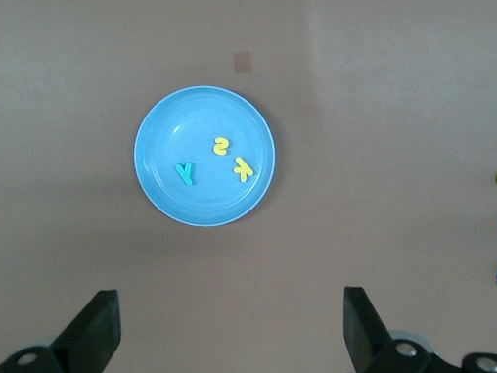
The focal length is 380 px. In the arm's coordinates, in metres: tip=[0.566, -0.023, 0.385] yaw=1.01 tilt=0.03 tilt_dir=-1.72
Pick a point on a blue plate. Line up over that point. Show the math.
Blue plate: at (161, 123)
Spot straight below the gripper: (258, 168)
Gap right in the image ≈ -0.136 m
Gap up in the image ≈ 0.067 m
Image right, in the arm's axes = (cos(yaw), sin(yaw)) = (cos(1.01), sin(1.01)) = (0.532, 0.847)
Image up, in the arm's axes = (-sin(yaw), cos(yaw)) = (-0.847, 0.532)
Move = gap right · image right + gap up · image up = -0.136 · (0.532, 0.847) + 0.067 · (-0.847, 0.532) = (-0.129, -0.080) m
New position = tip + move = (0.566, -0.023) + (-0.129, -0.080) = (0.437, -0.103) m
Length of the move = √((-0.129)² + (-0.080)²) = 0.152 m
Lined up before moving (within 0.02 m)? 0.152 ≥ 0.02, so no
